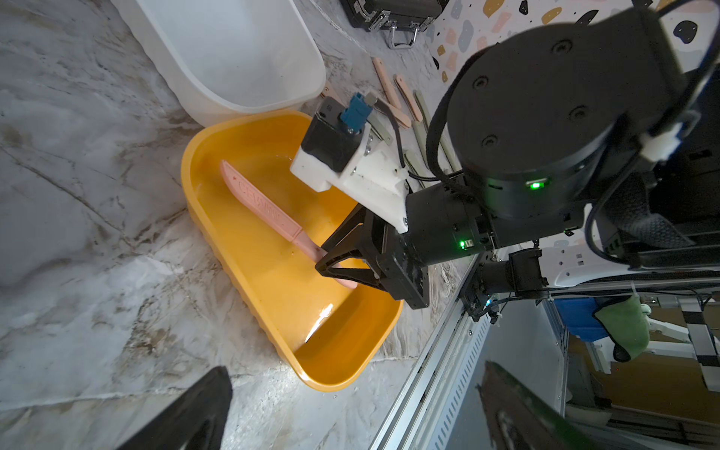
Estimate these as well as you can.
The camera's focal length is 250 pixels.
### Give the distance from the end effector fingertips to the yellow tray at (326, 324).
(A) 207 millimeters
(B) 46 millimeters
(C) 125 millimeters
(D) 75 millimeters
A

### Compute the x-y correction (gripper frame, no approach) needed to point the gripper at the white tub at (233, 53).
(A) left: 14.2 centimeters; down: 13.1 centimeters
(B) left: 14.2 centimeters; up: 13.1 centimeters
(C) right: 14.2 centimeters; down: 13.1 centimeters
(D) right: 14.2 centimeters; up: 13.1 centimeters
B

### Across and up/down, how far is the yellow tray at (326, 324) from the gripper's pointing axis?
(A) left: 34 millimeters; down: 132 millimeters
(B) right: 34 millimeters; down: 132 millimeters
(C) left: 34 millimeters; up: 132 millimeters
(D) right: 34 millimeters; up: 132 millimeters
A

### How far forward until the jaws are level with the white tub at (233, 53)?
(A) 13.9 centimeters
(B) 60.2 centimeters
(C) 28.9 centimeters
C

